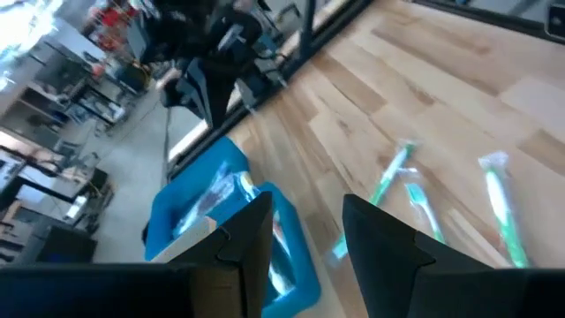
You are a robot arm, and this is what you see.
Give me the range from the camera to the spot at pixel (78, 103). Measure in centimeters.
498.3 centimeters.

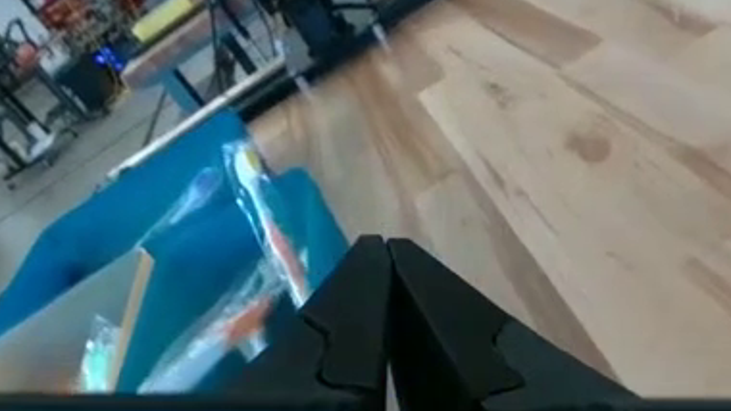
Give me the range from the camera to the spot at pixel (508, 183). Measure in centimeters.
38.7 centimeters.

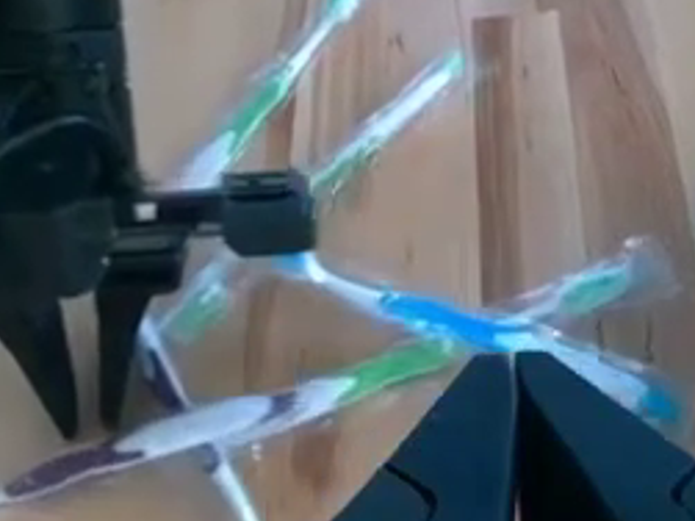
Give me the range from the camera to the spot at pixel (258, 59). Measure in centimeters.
46.4 centimeters.

